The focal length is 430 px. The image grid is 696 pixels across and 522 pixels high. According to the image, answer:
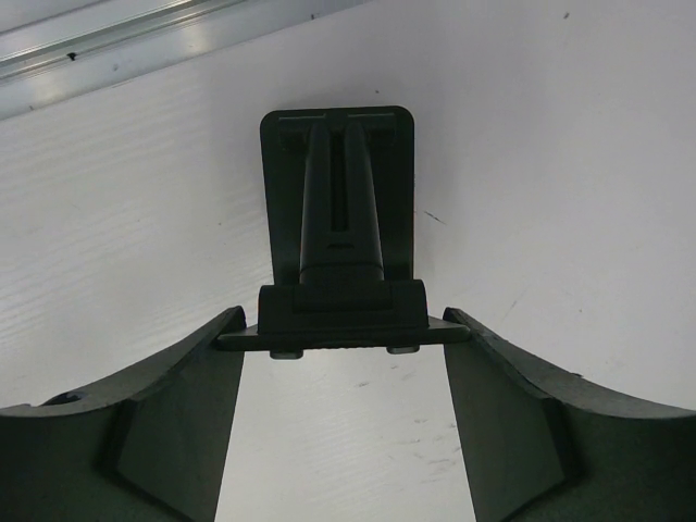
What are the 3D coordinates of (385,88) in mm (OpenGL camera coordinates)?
(16, 84, -199)

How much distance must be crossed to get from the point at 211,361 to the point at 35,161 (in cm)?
15.5

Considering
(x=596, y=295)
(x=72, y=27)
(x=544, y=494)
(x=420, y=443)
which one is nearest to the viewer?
(x=544, y=494)

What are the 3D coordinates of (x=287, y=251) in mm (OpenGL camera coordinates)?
(-31, 8, -209)

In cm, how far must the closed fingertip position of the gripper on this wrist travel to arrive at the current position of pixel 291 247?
7.1

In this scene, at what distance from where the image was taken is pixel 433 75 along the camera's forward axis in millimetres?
199

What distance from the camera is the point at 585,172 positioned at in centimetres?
22.4

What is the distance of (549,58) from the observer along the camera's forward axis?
0.662 ft

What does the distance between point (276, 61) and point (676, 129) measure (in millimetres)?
207

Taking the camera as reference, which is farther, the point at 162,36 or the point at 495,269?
the point at 495,269

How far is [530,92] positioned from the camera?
0.21 m

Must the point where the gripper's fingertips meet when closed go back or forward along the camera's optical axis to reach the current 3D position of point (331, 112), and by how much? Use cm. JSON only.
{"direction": "forward", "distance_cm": 3.8}

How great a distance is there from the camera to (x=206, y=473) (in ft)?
0.35

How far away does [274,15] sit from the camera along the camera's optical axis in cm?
18.9

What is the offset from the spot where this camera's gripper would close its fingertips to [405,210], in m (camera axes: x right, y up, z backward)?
(0.028, 0.045, -0.062)

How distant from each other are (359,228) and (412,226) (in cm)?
7.6

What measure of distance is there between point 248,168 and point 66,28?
0.10m

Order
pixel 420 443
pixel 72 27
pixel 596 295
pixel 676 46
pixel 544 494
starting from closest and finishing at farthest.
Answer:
1. pixel 544 494
2. pixel 72 27
3. pixel 676 46
4. pixel 596 295
5. pixel 420 443

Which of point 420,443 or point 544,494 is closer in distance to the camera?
point 544,494

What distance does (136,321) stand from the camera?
0.740ft

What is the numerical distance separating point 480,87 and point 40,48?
0.20m

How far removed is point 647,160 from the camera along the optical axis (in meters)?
0.23

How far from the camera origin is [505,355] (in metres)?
0.10

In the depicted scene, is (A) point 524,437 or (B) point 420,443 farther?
(B) point 420,443

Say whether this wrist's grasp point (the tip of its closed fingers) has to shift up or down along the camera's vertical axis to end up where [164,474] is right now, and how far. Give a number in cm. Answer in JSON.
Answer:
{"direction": "down", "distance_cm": 2.4}

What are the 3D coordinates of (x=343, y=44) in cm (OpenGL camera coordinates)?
(-0.3, 10.0, -19.0)

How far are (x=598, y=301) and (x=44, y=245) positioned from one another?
30.4 cm
